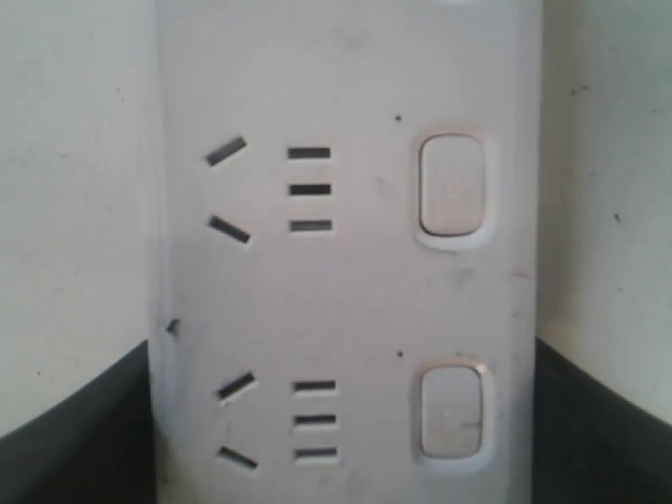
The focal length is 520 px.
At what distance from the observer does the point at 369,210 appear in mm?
85

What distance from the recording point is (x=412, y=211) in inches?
3.37

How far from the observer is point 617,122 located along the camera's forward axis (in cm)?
11.5

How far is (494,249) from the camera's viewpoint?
87mm

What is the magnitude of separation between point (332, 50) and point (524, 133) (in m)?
0.034

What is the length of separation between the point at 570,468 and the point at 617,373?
1.85 inches

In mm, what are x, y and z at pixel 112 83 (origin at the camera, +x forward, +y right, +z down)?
(124, -53, -35)

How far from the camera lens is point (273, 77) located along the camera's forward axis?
8.3cm

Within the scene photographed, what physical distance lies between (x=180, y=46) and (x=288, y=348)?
5.2cm

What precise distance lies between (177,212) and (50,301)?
7.4 centimetres

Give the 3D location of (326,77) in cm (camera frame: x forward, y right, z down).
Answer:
(8.3, -0.1, -2.4)

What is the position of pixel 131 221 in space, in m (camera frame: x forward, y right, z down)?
(0.129, -0.050, -0.002)

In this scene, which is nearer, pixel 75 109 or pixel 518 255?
pixel 518 255

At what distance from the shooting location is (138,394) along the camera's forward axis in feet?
0.286

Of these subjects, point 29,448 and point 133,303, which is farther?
point 133,303

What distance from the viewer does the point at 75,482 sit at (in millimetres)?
72

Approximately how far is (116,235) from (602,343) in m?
0.120

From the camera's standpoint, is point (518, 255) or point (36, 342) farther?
point (36, 342)

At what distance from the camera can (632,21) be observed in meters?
0.110

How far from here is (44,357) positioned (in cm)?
13.9

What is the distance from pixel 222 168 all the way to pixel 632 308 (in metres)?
0.097
